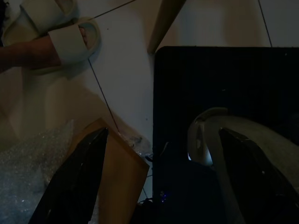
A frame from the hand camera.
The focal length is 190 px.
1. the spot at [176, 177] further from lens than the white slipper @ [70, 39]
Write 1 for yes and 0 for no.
1
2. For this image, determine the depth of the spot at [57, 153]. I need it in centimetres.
Approximately 37.2 centimetres.
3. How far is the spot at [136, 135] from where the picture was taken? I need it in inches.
Approximately 26.6 inches.
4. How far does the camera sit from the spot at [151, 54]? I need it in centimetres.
Approximately 64.6 centimetres.
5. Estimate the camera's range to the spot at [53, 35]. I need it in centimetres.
Approximately 54.3 centimetres.
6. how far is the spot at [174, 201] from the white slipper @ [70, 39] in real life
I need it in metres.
Approximately 0.646 metres.
